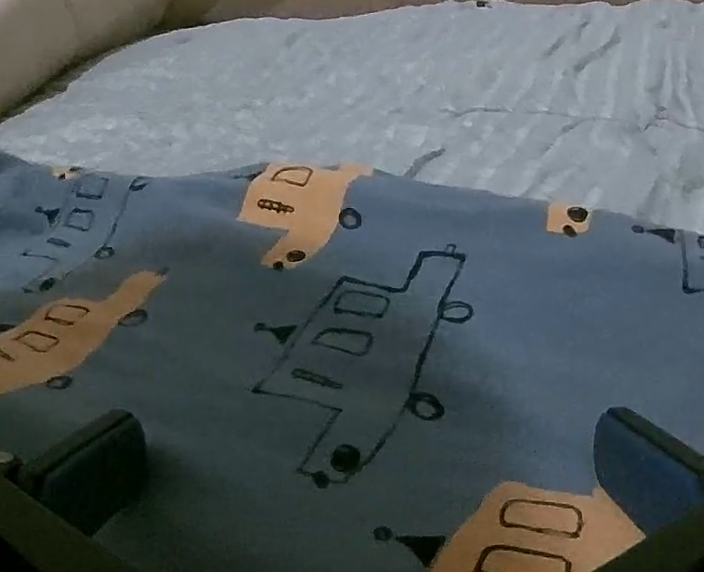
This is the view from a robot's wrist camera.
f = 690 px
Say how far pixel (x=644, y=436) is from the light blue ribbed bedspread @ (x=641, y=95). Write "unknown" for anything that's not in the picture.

12.8 inches.

